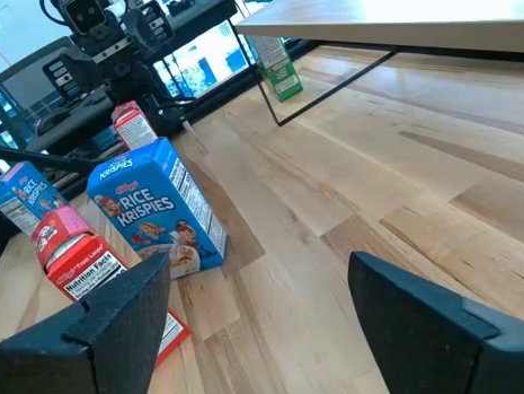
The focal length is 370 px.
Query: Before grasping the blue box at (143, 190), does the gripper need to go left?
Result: yes
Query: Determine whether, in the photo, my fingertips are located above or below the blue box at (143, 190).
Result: below
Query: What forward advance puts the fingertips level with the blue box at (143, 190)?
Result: 19.3 cm
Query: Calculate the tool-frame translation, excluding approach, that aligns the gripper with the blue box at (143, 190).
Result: left 8.2 cm, then down 4.0 cm
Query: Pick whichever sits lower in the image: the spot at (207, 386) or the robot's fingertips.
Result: the spot at (207, 386)
